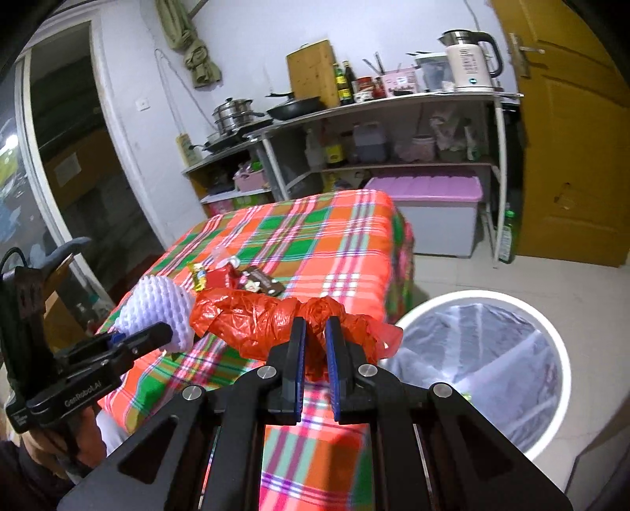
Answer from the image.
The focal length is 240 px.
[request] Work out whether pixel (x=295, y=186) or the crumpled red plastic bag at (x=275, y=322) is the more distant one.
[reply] Pixel (x=295, y=186).
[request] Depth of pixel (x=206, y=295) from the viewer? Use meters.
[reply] 0.14 m.
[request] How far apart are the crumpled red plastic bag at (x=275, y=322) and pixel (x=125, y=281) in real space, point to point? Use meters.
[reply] 2.82 m.
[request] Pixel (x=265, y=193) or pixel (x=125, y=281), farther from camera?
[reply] Pixel (x=125, y=281).
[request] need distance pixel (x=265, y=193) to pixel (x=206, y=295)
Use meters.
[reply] 1.23 m.
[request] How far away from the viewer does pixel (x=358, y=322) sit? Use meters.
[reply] 0.13 m.
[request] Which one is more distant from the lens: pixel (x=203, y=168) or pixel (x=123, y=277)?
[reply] Pixel (x=123, y=277).
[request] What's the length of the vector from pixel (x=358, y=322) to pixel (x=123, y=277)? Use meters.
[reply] 3.03 m.
